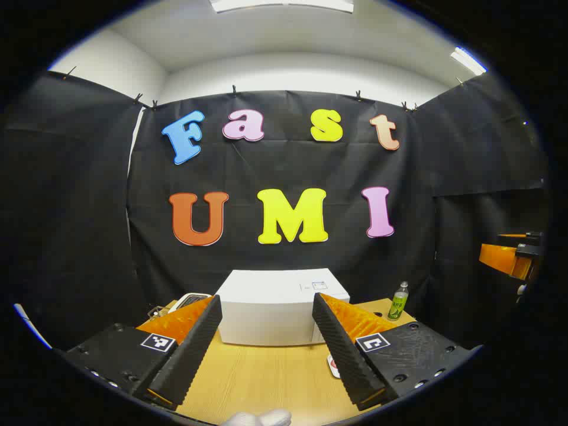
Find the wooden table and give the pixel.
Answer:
(262, 378)

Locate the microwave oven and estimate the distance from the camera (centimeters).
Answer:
[274,308], 45.1 centimeters

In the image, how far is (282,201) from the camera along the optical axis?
908mm

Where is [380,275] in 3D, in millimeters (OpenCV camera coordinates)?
(532, 383, 891)

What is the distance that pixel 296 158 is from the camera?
0.932m

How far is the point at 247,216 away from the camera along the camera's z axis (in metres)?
0.882

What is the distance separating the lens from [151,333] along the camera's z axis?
0.060m

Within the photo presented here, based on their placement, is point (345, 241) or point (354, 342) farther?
point (345, 241)

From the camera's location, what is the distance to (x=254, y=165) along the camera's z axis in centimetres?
91.0

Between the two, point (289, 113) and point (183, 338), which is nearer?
point (183, 338)

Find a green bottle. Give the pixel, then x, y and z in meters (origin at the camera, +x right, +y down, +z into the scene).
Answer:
(398, 300), at (0.445, 0.375, 0.552)

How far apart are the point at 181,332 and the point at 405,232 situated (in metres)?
1.099

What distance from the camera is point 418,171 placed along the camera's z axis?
2.817 feet

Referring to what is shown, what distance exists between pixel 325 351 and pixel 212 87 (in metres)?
1.635

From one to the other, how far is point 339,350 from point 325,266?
0.865m

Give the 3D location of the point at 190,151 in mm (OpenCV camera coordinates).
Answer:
(-486, -372, 864)

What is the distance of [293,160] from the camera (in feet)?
3.052

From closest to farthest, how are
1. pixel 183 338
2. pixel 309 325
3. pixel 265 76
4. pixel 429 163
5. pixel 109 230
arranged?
pixel 183 338
pixel 309 325
pixel 109 230
pixel 429 163
pixel 265 76

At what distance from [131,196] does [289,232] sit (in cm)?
85.5

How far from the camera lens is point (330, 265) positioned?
89.1 cm
